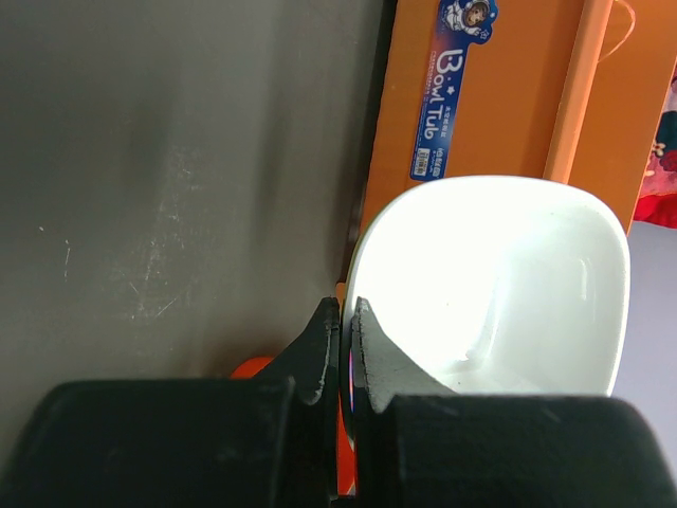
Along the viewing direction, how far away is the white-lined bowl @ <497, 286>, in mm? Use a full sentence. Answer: The white-lined bowl @ <497, 286> has a depth from the camera of 168mm.
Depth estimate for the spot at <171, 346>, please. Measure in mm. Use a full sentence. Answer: The spot at <171, 346> has a depth from the camera of 258mm.
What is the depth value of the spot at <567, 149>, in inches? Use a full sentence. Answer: In this image, the depth of the spot at <567, 149> is roughly 8.4in.
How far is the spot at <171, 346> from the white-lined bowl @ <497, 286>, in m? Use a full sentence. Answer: Between the spot at <171, 346> and the white-lined bowl @ <497, 286>, the distance is 0.198m.
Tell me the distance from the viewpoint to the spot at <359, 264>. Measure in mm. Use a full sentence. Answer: From where the picture was taken, the spot at <359, 264> is about 115mm away.
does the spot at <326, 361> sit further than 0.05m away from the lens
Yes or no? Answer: yes
